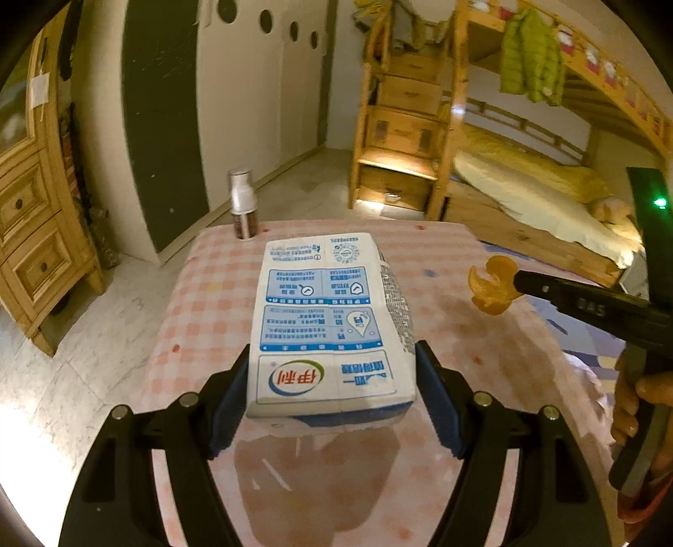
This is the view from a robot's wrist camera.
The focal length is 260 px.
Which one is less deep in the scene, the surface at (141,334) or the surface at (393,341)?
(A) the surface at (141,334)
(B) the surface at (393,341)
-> (B) the surface at (393,341)
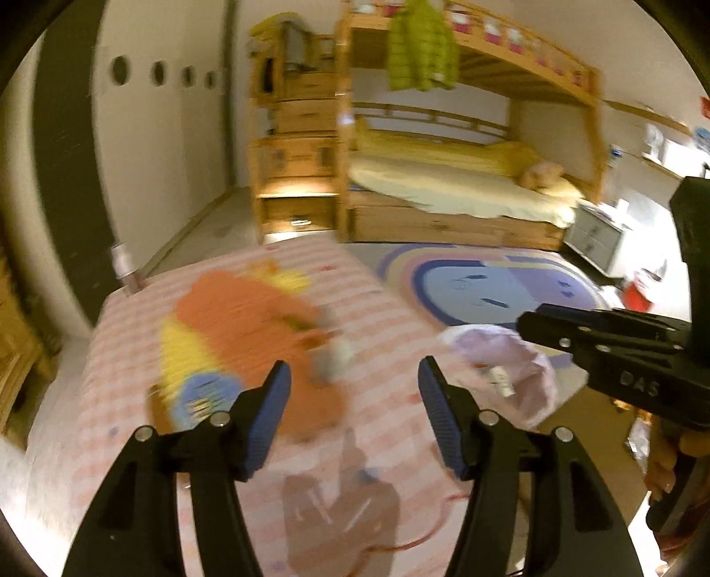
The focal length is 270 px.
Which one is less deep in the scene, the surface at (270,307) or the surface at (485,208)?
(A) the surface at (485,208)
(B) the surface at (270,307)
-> (B) the surface at (270,307)
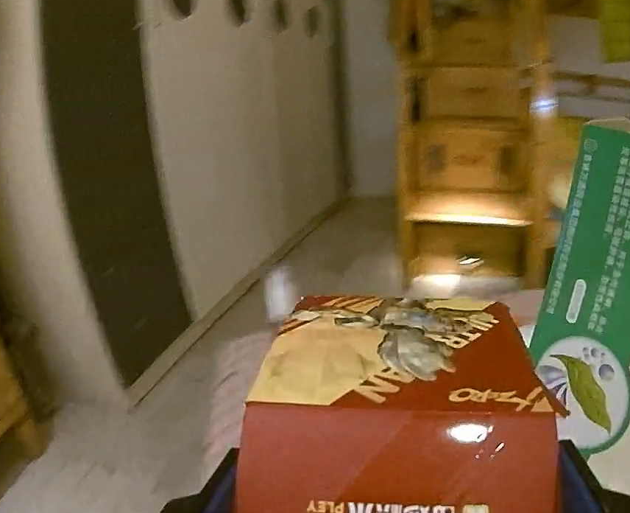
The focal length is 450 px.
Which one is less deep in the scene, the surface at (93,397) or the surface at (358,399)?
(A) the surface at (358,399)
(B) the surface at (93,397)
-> (A) the surface at (358,399)
